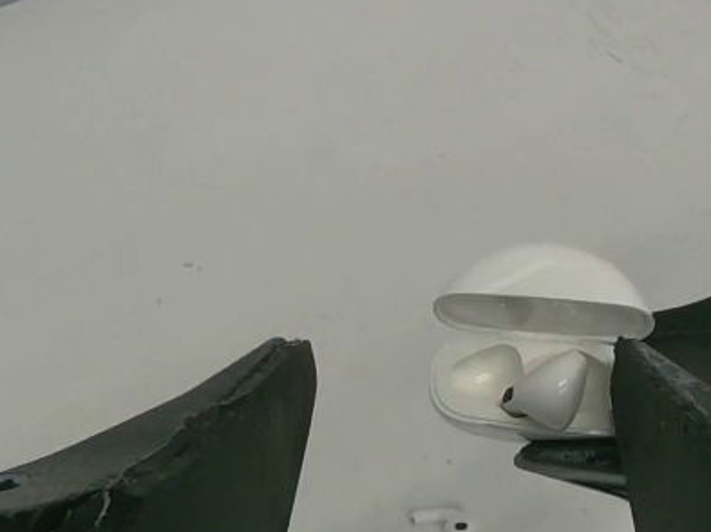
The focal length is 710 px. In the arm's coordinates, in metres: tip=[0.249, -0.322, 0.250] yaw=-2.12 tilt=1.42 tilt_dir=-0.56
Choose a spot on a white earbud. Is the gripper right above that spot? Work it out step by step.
White earbud: at (547, 397)
Where the gripper would land: (456, 375)
Offset right in the picture ≈ 0.020 m
Offset up in the picture ≈ -0.008 m
Picture right, in the arm's axes = (cos(yaw), sin(yaw)) = (cos(-2.12), sin(-2.12)) = (-0.522, -0.853)
Picture up, in the arm's axes = (-sin(yaw), cos(yaw)) = (0.853, -0.522)
Move = offset right · picture right + offset up · picture up = 0.020 · (-0.522, -0.853) + (-0.008) · (0.853, -0.522) = (-0.017, -0.013) m
Target = tip + move = (0.249, -0.322) + (-0.017, -0.013) = (0.232, -0.335) m
Distance to move = √((-0.017)² + (-0.013)²) = 0.021 m
Lined up (within 0.02 m)? 0.021 ≥ 0.02, so no
